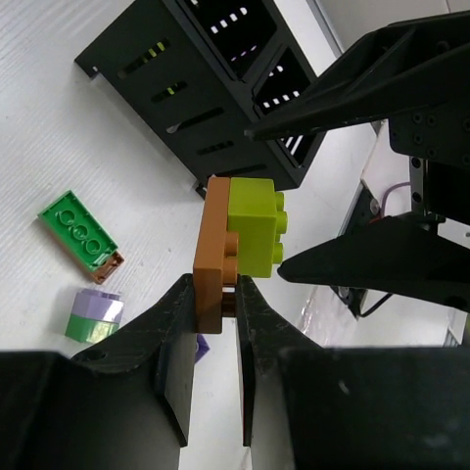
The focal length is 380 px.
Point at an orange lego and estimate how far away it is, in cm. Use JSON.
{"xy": [214, 268], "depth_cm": 12.3}
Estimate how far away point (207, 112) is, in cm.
31.5
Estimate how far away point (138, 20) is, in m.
0.265
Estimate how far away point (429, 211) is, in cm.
20.3
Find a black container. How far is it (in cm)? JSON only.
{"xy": [202, 68], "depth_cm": 27.4}
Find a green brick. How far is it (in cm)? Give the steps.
Pixel: (67, 217)
Endpoints: (54, 202), (104, 262)
Size in the image = √((104 − 54)² + (262 − 202)²) = 78 px
Real size ≈ 6.4 cm
Depth = focal length × real size / size in the image = 380 × 6.4 / 78 = 31.2 cm
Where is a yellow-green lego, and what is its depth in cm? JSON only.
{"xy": [257, 215], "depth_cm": 14.6}
